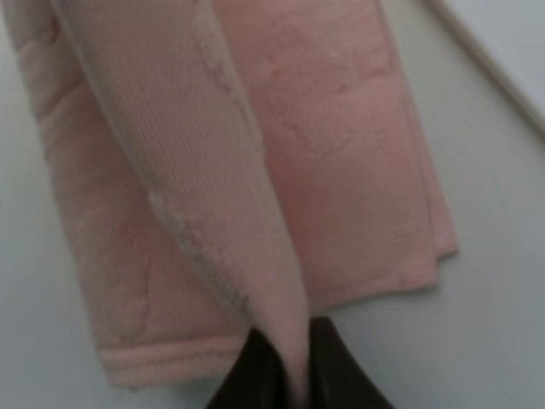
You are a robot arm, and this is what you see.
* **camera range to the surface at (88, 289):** 16.7 centimeters
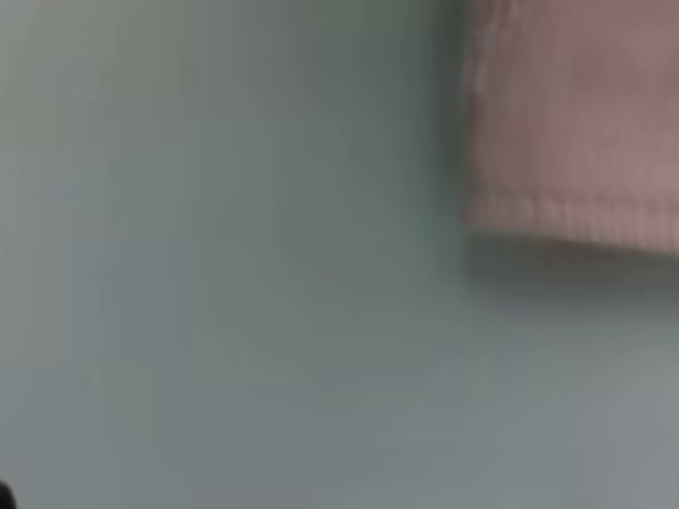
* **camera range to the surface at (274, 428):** 19.7 centimeters
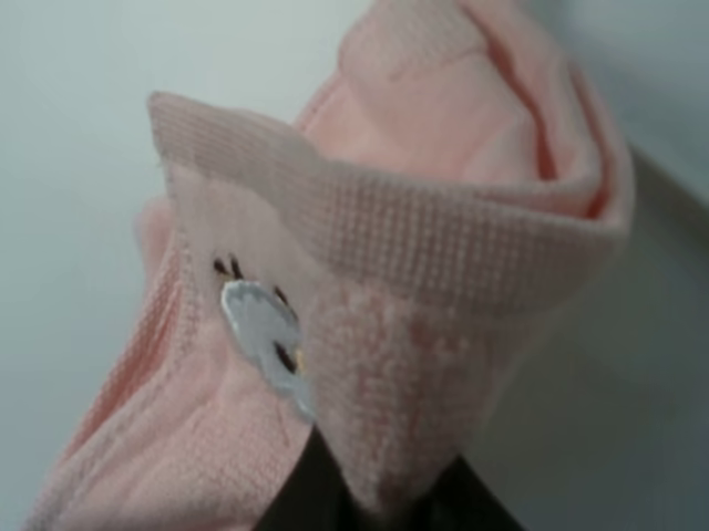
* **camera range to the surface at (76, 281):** 22.5 centimeters
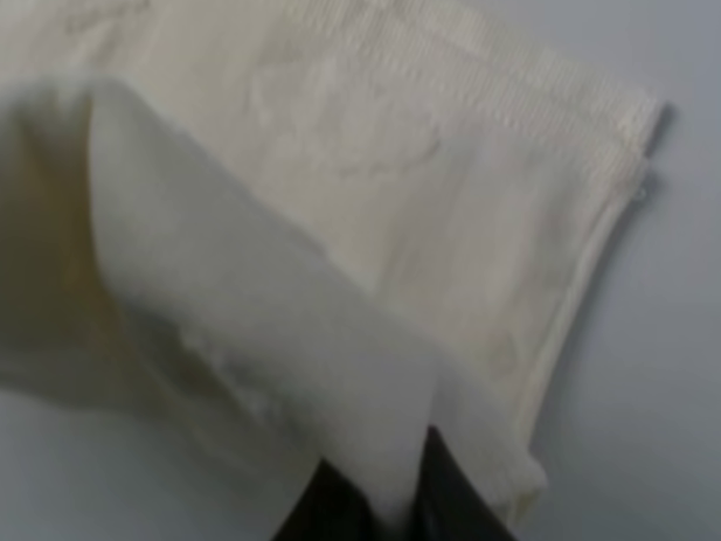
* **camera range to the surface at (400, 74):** 20.4 centimeters
